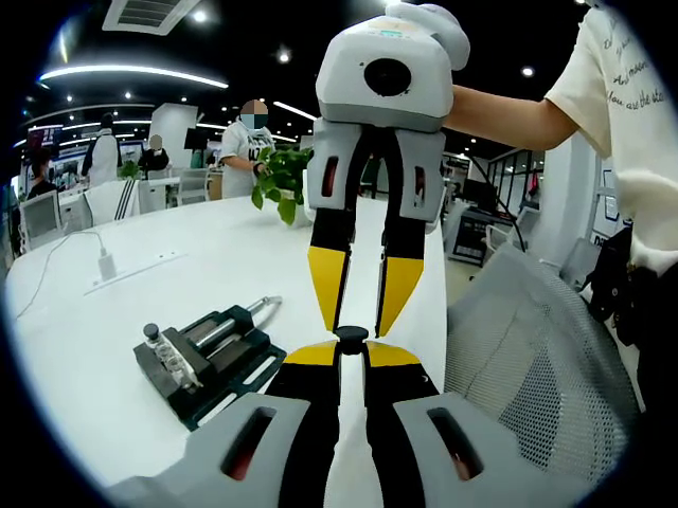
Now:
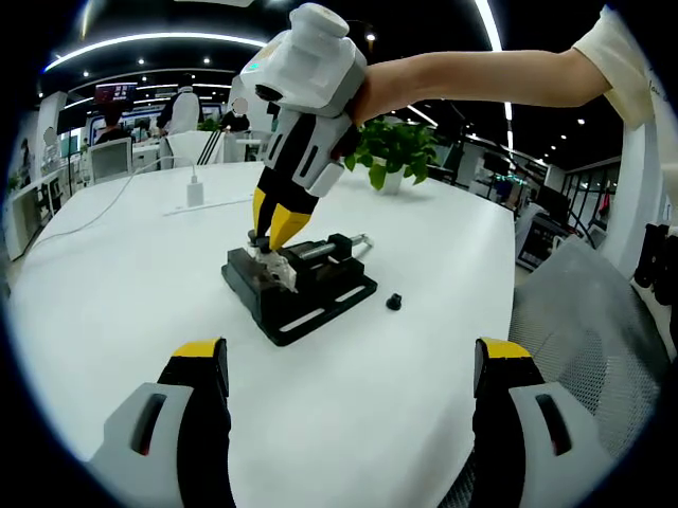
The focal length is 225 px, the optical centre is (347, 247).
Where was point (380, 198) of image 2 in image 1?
[294, 233]
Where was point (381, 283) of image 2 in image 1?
[292, 350]
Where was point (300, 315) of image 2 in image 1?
[214, 405]
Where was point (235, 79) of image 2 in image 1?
[154, 114]
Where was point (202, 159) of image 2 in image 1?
[119, 212]
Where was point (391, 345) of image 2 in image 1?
hidden
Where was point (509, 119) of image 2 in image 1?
hidden
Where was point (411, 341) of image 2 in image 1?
hidden
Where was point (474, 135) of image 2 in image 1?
hidden
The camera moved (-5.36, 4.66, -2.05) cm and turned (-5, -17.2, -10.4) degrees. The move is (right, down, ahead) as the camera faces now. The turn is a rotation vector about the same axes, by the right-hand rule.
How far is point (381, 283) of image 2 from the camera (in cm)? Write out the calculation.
Match in image 1: (292, 350)
Lens distortion: too large to triangulate
Depth by eye ≈ 29.3 cm
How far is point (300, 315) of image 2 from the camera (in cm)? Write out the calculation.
Match in image 1: (214, 405)
Lens distortion: too large to triangulate
Depth by eye ≈ 21.2 cm
